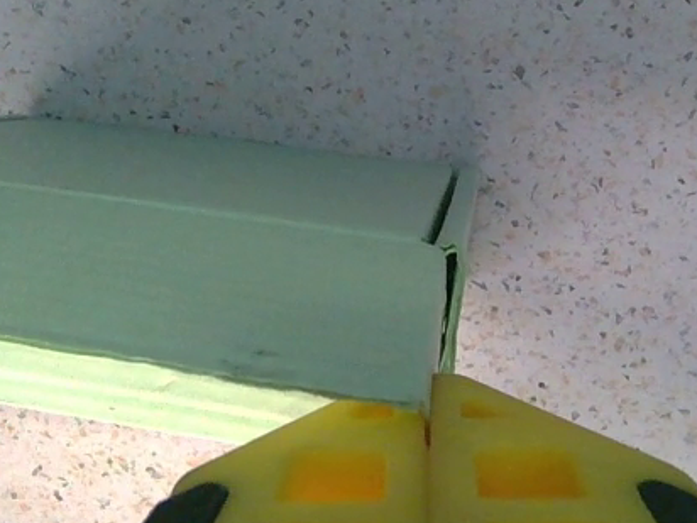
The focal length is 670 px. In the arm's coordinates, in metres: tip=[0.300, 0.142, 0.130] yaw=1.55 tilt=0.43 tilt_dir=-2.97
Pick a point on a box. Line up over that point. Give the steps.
Box: at (208, 286)
Spot straight below the gripper: (461, 259)
Error right in the picture ≈ -0.032 m
Error up in the picture ≈ 0.016 m (measured in the arm's xy plane; from this camera angle, the point appears below the landing spot)
Picture right, in the arm's axes = (cos(yaw), sin(yaw)) = (cos(1.55), sin(1.55)) = (0.021, 1.000)
Picture up, in the arm's axes = (-sin(yaw), cos(yaw)) = (-1.000, 0.021)
Move = error right × picture right + error up × picture up = -0.032 × (0.021, 1.000) + 0.016 × (-1.000, 0.021) = (-0.017, -0.032) m
New position = tip + move = (0.300, 0.142) + (-0.017, -0.032) = (0.283, 0.110) m
Distance to move = √((-0.017)² + (-0.032)²) = 0.036 m
Already lined up (within 0.02 m)? 0.036 ≥ 0.02, so no
